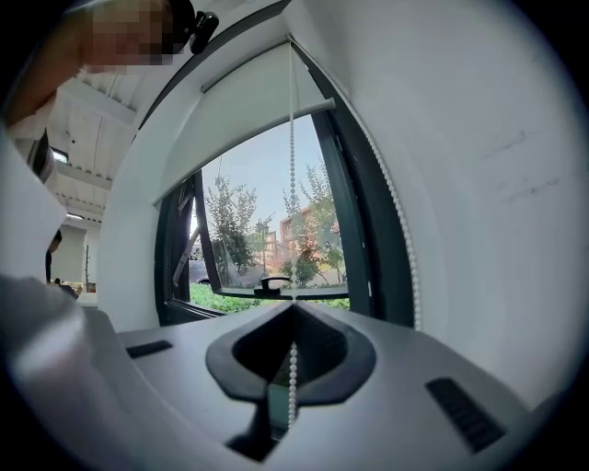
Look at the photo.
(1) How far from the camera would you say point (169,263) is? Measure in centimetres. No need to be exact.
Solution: Roughly 46 cm
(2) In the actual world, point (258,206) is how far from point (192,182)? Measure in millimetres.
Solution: Roughly 442 mm
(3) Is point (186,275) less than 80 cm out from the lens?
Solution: Yes
